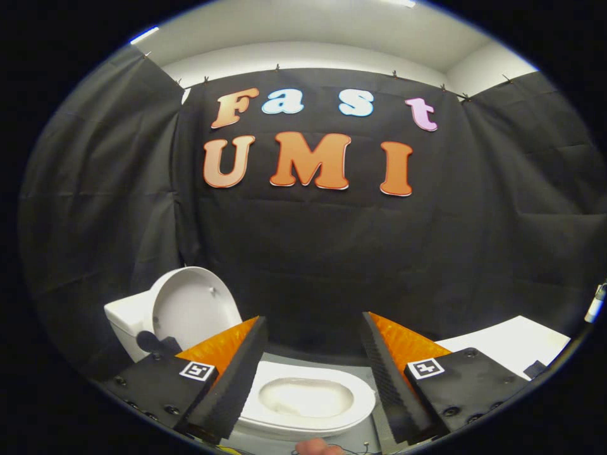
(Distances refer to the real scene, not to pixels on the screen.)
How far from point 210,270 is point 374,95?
5.939 ft

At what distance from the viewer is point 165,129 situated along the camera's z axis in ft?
3.903

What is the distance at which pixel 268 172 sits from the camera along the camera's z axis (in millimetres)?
1174

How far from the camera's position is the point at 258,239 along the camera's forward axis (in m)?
1.197

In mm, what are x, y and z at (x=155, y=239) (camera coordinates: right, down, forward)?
(-1032, 91, 1136)

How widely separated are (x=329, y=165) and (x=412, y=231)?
64.4cm

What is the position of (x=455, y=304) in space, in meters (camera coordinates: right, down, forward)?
(1.003, 0.588, 0.973)

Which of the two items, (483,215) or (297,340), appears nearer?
(483,215)

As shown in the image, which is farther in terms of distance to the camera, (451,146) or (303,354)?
(303,354)

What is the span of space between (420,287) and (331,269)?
57.2cm

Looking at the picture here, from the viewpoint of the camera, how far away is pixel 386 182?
106.5 cm

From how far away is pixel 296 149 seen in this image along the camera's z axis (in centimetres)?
113.7

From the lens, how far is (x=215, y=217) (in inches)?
49.57

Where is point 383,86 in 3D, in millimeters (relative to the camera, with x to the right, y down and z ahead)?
(563, -1210, 1048)

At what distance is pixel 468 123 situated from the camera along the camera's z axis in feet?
3.073

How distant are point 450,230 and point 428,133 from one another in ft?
2.440

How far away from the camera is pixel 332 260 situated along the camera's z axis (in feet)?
3.685

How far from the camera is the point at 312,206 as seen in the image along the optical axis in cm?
113.3

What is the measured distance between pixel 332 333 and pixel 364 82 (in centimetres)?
206.7

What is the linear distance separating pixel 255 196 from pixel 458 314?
1643 millimetres
